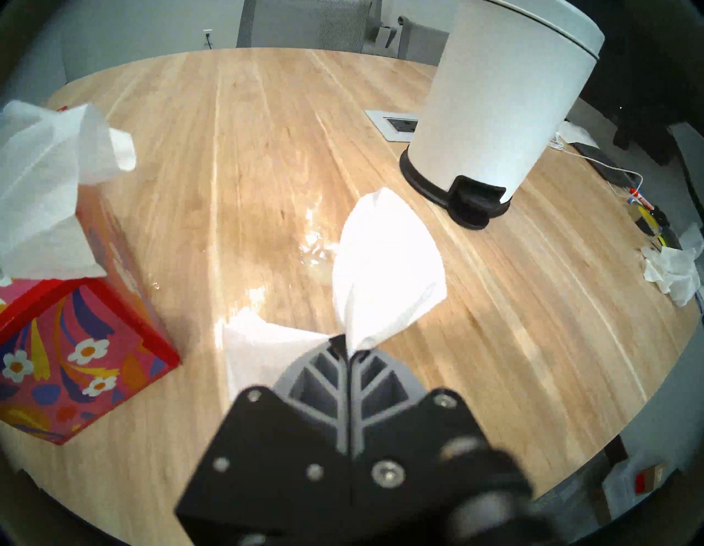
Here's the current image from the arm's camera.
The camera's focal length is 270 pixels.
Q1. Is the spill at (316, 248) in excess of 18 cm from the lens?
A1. Yep

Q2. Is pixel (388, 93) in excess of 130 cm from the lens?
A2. Nope

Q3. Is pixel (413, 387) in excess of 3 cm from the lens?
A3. Yep

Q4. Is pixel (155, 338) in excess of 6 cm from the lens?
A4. Yep

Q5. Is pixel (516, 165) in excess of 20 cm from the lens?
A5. Yep

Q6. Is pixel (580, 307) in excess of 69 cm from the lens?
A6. Nope

